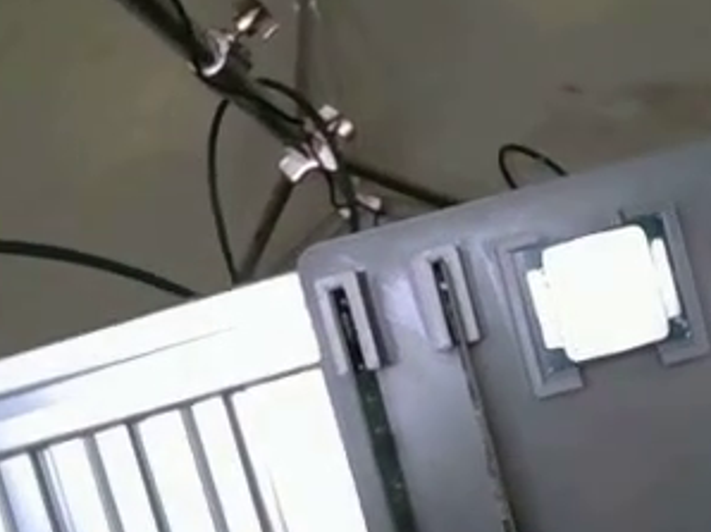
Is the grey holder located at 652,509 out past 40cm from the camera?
No
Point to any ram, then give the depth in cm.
394,487, 33cm
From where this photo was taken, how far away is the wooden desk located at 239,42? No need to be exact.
I can't answer that: there isn't a wooden desk in the photo.
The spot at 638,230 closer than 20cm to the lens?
No
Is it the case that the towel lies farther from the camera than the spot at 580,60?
I can't see the towel here.
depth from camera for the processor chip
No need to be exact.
Approx. 32cm
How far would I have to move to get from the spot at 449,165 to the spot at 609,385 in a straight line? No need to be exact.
Approx. 90cm
